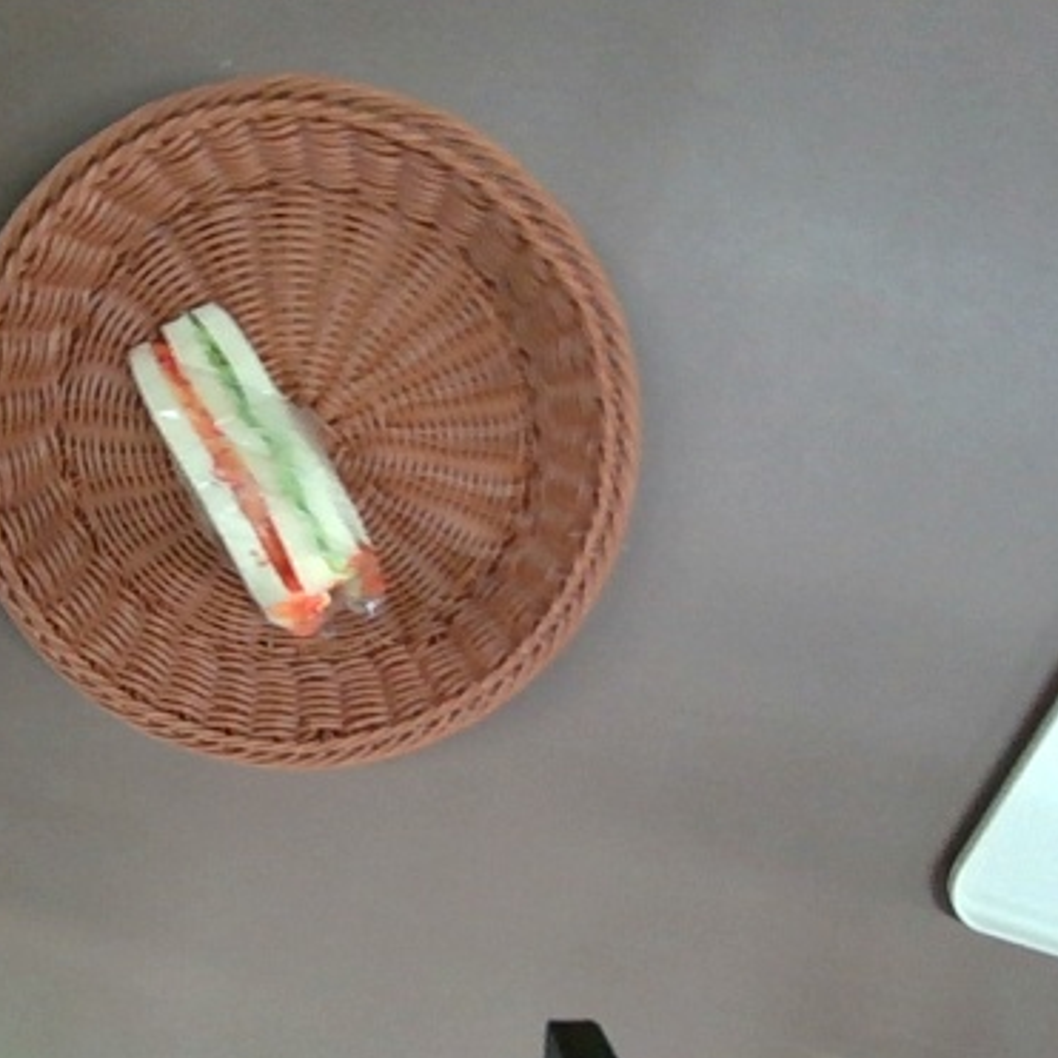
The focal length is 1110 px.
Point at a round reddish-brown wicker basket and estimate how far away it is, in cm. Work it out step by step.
Position in the image: (420, 298)
Edges: (293, 78), (293, 765)
Span in the image = 765 - 78 = 687 px
Physical span ≈ 29.2 cm
Distance = focal length · physical span / span in the image = 1110 · 29.2 / 687 = 47.2 cm
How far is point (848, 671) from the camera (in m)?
0.573
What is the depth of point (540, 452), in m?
0.514
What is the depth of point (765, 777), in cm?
59.4
